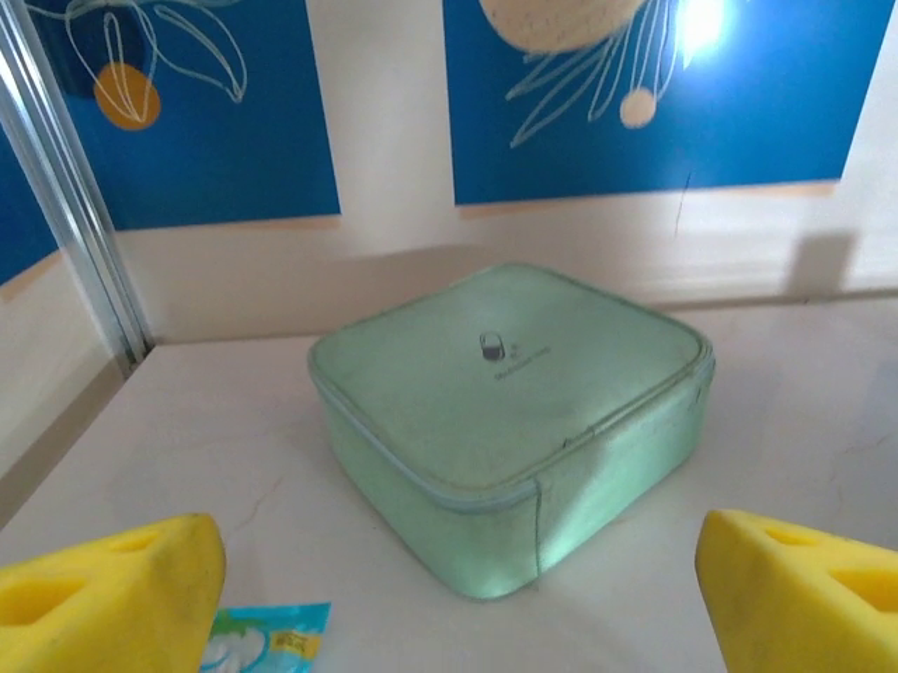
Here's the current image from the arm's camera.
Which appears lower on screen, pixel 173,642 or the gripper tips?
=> Pixel 173,642.
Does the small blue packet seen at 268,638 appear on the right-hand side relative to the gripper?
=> No.
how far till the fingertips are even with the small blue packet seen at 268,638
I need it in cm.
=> 13.3cm.
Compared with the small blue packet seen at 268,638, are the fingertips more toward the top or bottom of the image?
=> Top.
